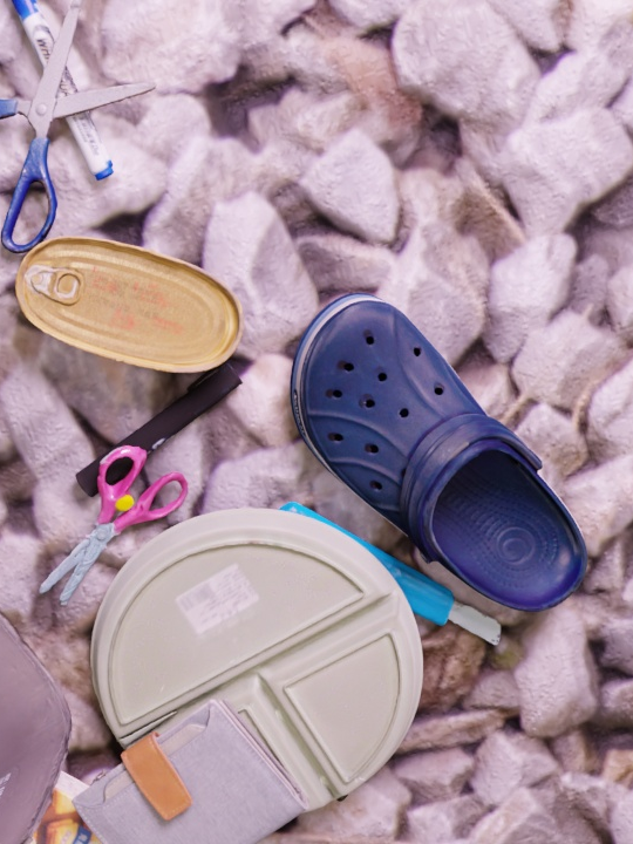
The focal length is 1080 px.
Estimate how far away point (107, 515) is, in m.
0.738
